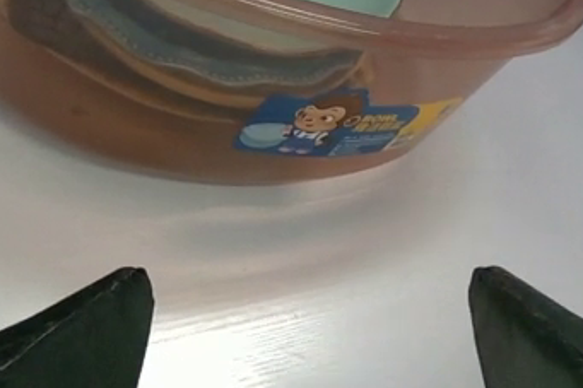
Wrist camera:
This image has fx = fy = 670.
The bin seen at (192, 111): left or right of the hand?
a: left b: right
a
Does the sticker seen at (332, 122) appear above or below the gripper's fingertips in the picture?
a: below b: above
b
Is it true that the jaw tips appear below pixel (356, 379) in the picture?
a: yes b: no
b
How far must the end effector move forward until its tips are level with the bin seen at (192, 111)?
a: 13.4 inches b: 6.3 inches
b
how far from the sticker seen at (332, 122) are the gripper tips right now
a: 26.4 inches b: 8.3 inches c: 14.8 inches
b
